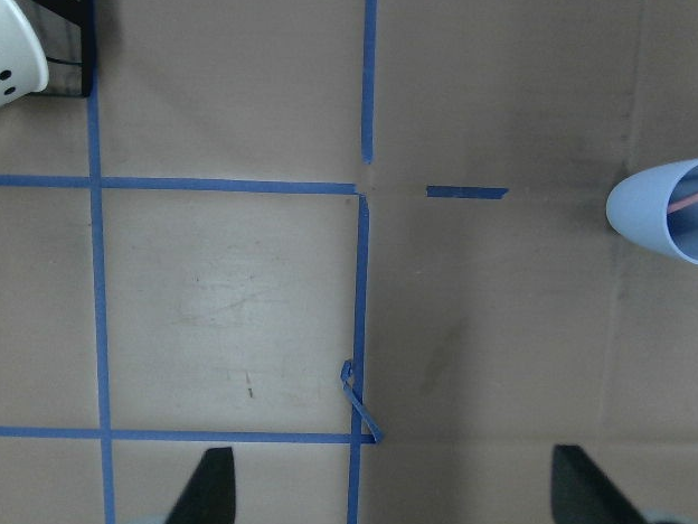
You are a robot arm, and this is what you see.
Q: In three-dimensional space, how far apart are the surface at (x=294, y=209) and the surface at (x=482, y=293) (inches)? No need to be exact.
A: 7 in
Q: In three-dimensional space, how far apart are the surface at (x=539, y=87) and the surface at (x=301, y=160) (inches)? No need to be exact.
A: 9 in
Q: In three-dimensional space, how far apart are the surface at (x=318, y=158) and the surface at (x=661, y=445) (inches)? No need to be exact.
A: 17 in
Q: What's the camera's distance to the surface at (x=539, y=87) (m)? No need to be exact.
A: 0.45 m
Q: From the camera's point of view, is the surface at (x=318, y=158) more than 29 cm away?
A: yep
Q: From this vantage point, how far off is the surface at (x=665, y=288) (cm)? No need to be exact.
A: 48 cm
